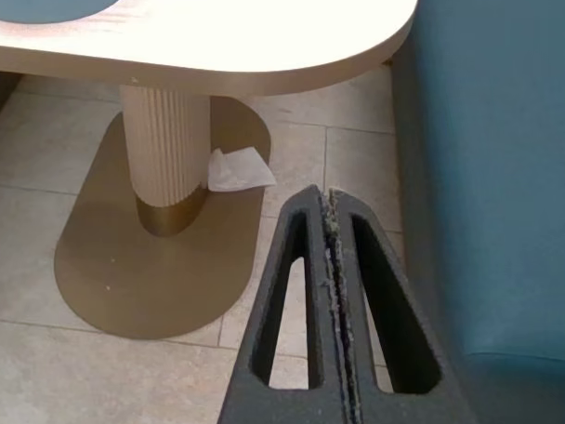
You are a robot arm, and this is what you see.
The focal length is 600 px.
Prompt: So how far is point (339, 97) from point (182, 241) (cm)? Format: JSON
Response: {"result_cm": 60.1}

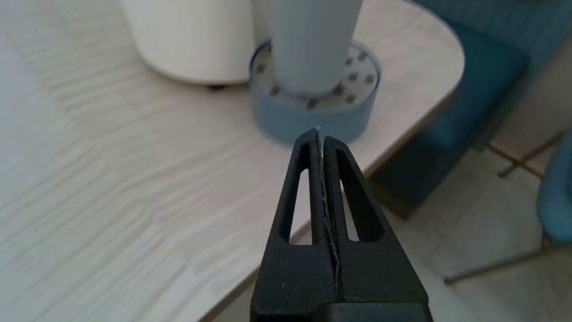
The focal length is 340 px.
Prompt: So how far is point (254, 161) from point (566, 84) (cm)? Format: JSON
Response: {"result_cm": 107.5}

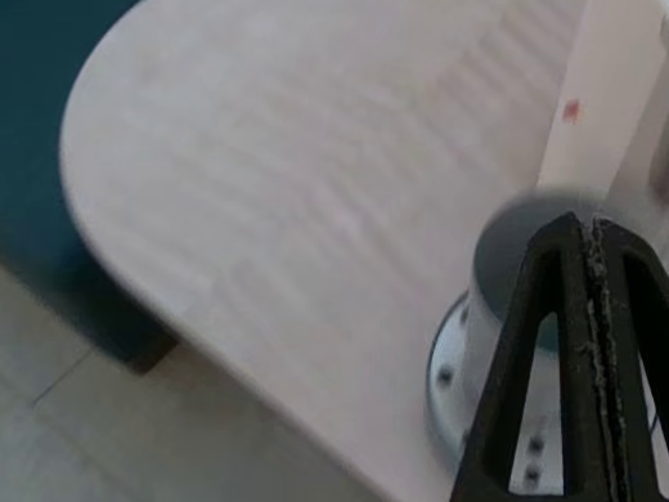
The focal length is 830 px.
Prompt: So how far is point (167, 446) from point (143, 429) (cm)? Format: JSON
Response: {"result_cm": 4.3}

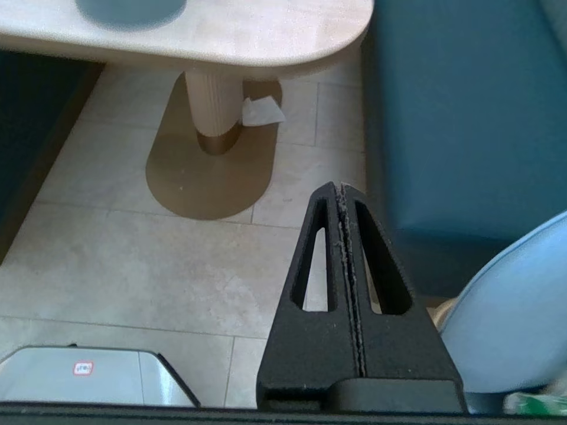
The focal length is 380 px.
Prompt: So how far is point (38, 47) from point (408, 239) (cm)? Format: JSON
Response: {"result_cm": 60.4}

